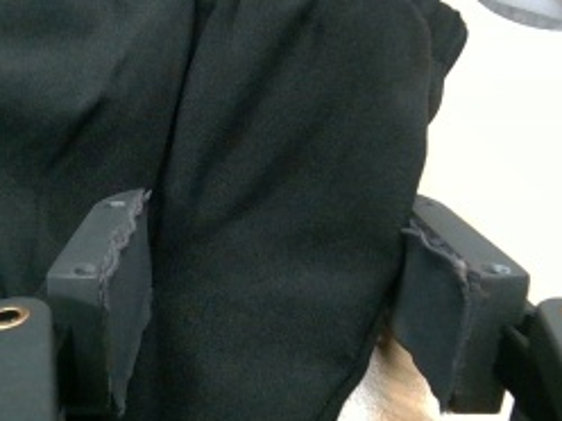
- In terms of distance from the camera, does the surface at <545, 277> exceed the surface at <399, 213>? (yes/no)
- yes
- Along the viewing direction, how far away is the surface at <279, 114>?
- 9.7 centimetres
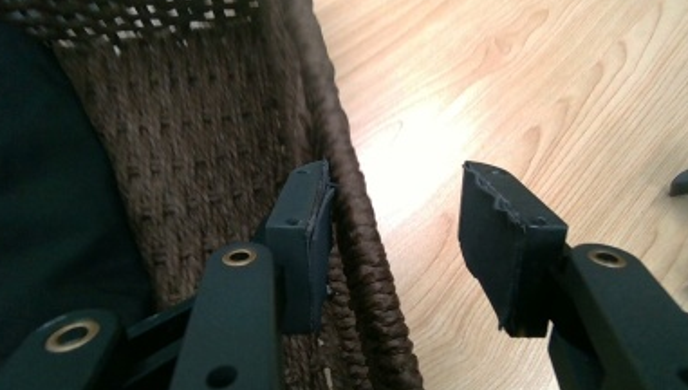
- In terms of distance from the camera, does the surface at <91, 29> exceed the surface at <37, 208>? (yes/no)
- yes
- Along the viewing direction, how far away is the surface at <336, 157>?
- 13.3 centimetres
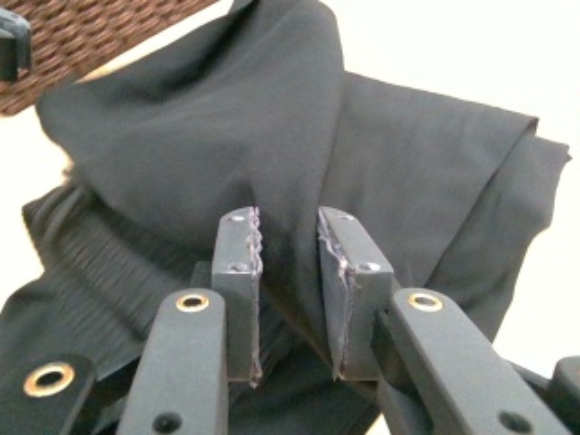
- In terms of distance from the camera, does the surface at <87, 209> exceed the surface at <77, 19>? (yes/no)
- no
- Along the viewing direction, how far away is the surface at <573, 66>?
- 29.5 centimetres
